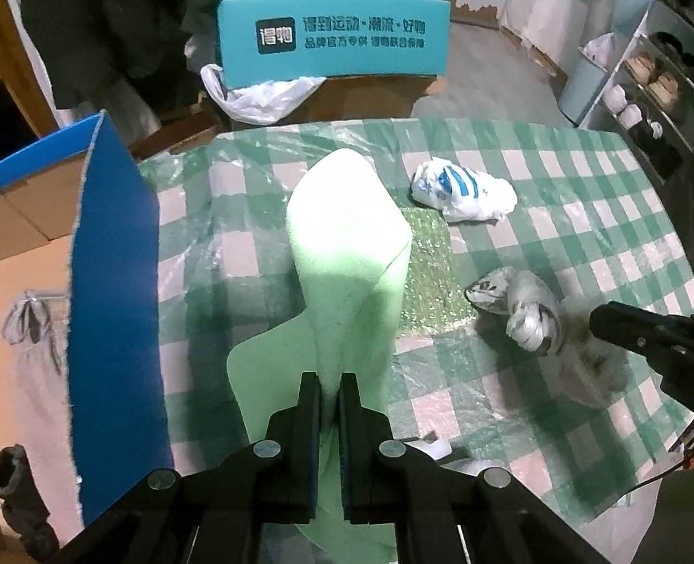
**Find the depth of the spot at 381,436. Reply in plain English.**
The estimated depth of the spot at 381,436 from the camera is 84 millimeters.

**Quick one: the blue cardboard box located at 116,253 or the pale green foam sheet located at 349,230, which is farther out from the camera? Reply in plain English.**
Checking the pale green foam sheet located at 349,230 against the blue cardboard box located at 116,253, the farther from the camera turns out to be the blue cardboard box.

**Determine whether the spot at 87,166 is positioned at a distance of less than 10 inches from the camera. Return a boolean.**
true

